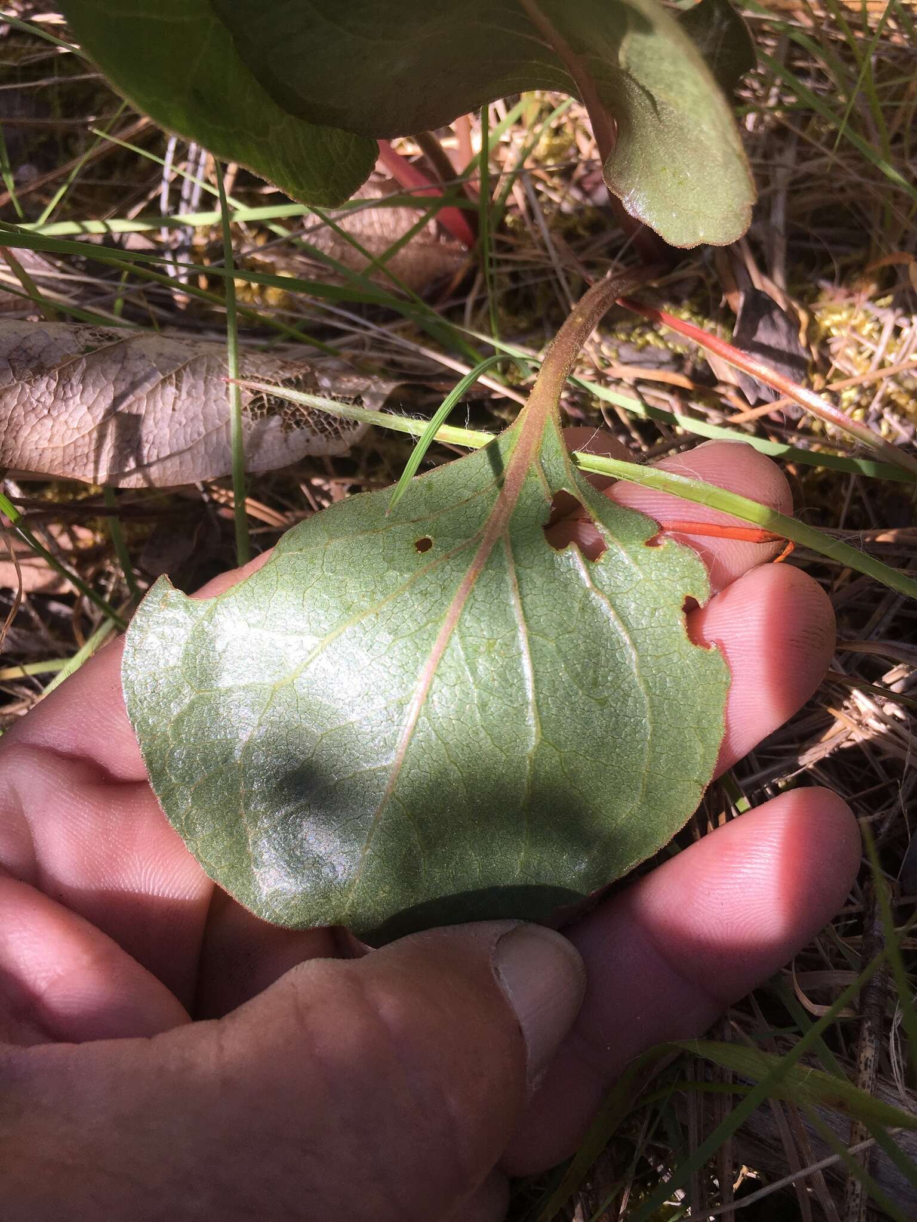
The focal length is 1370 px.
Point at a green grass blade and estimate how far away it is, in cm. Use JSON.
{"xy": [442, 420], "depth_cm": 17.6}
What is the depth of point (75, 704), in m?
0.196
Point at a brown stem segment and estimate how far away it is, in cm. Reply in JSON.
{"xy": [574, 343], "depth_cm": 18.8}
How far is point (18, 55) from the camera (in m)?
0.248
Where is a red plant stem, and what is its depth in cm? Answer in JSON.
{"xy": [731, 534], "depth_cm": 18.7}
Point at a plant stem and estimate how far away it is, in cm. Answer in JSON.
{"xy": [233, 391], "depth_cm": 20.1}
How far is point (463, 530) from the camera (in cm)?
18.2
